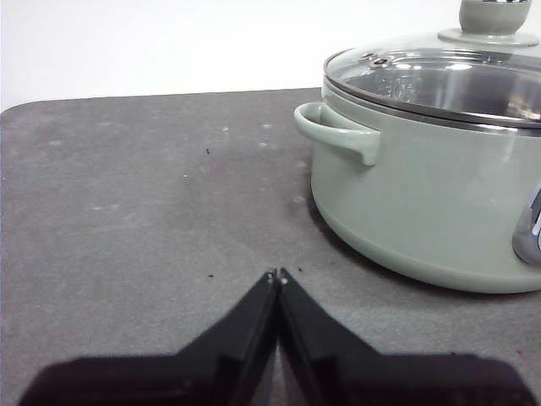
Tell me the distance from the viewpoint to the steamer @ (x=431, y=187).
A. 24.0 cm
B. 9.7 cm
C. 15.2 cm
D. 37.8 cm
Answer: A
Range to the spot at pixel (x=8, y=67)?
A. 68.9 cm
B. 119.9 cm
Answer: A
Between the spot at pixel (x=267, y=249) and the spot at pixel (x=529, y=339), which is nearer the lens?
A. the spot at pixel (x=529, y=339)
B. the spot at pixel (x=267, y=249)
Answer: A
Tell me the distance from the viewpoint to the spot at pixel (x=279, y=387).
A. 91.3 cm
B. 22.9 cm
C. 45.7 cm
D. 11.5 cm
Answer: B
Distance, the spot at pixel (x=235, y=36) to the steamer @ (x=431, y=187)?
A. 59.6 cm
B. 27.4 cm
Answer: A
What's the depth of the spot at pixel (x=512, y=290) in this frame?
A. 26.6 cm
B. 12.4 cm
Answer: A
Give me the range from the camera to the spot at pixel (x=434, y=174).
A. 101.5 cm
B. 23.5 cm
C. 48.9 cm
Answer: B
what is distance of the spot at pixel (x=235, y=36) to the camera
A. 72.3 cm
B. 157.0 cm
C. 106.5 cm
D. 231.4 cm
Answer: A
